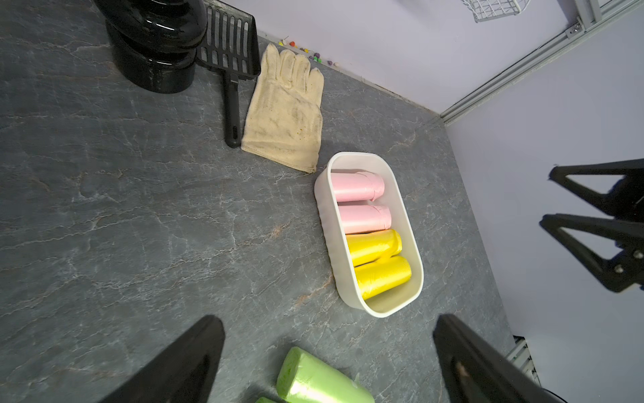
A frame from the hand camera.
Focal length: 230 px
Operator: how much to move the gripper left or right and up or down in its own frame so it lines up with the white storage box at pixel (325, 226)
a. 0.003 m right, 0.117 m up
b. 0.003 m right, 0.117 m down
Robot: b.
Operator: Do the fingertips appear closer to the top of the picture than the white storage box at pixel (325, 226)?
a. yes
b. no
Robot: b.
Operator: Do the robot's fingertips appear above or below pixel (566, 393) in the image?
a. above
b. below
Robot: a.
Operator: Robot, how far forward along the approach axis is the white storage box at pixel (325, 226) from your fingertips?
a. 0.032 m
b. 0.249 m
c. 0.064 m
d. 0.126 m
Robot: b.
